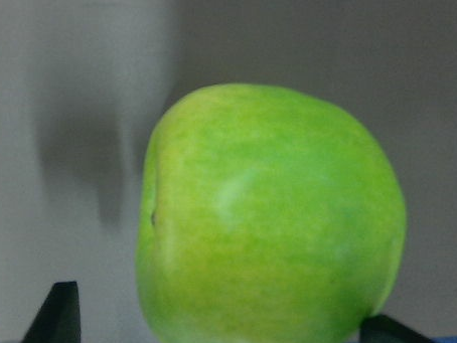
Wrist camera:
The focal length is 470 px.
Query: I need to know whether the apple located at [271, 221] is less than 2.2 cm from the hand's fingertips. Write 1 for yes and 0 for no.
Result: 0
